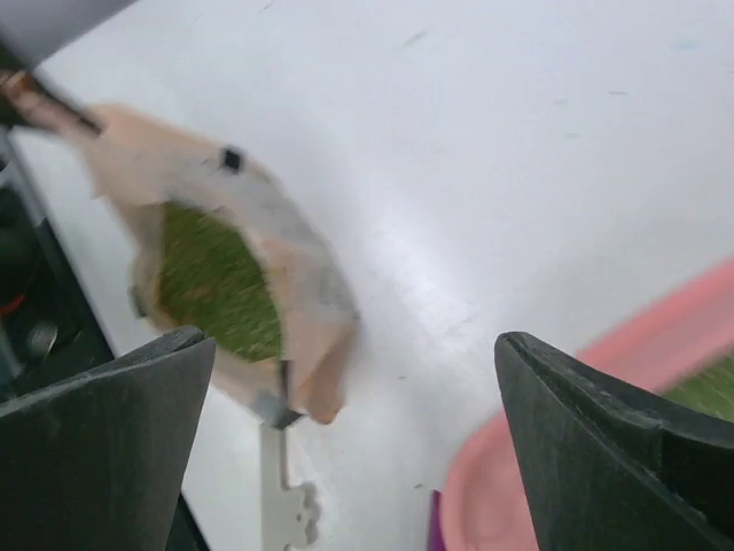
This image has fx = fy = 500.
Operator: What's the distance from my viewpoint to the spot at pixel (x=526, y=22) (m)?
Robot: about 0.500 m
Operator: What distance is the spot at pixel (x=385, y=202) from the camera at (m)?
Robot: about 0.469 m
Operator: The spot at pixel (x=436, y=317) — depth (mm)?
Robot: about 435 mm
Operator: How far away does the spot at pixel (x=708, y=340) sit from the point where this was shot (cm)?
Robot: about 28.1 cm
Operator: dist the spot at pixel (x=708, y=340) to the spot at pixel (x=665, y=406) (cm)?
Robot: about 24.0 cm
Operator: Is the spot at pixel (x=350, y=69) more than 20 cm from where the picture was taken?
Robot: yes
